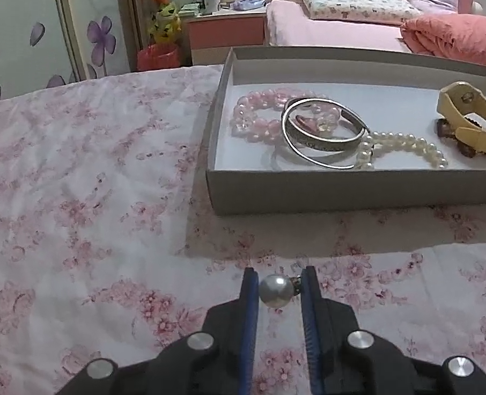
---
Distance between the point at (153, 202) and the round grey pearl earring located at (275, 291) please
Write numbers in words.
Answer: One hundred twenty millimetres
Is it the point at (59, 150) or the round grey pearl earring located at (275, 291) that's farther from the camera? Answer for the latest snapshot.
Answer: The point at (59, 150)
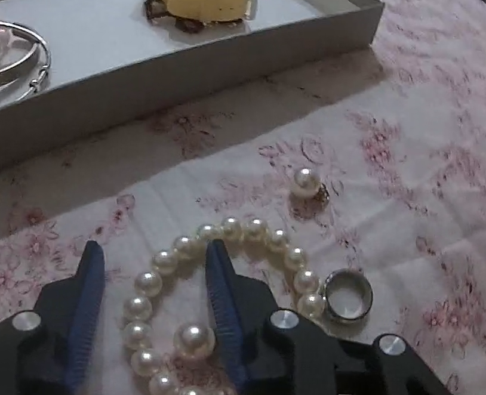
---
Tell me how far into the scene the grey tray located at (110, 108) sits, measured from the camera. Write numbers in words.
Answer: One hundred forty-three millimetres
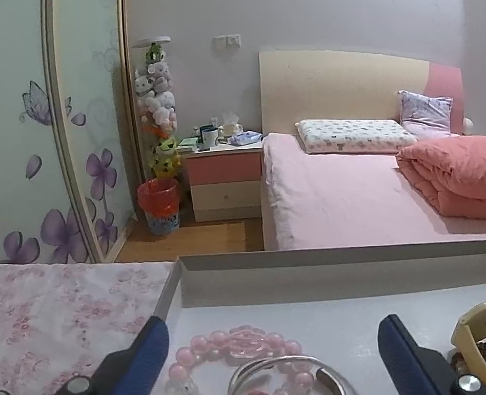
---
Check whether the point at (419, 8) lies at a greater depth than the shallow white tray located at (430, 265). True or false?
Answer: True
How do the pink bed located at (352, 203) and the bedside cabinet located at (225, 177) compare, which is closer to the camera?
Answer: The pink bed
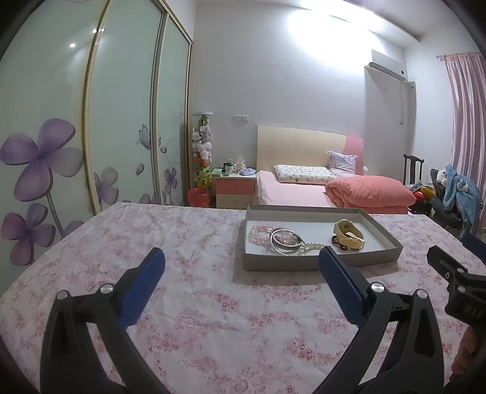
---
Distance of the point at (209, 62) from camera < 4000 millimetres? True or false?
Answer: True
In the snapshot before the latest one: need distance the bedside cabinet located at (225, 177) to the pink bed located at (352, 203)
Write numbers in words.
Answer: Nine hundred nineteen millimetres
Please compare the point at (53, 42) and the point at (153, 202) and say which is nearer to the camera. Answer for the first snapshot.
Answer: The point at (153, 202)
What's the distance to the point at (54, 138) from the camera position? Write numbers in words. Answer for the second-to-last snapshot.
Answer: One thousand two hundred two millimetres
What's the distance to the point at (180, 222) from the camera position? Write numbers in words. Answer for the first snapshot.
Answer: One hundred ninety-nine millimetres
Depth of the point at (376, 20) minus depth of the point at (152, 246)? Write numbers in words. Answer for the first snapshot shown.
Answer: One thousand two hundred seventy-eight millimetres
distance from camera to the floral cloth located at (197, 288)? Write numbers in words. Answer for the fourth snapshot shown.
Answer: Two hundred forty-one millimetres
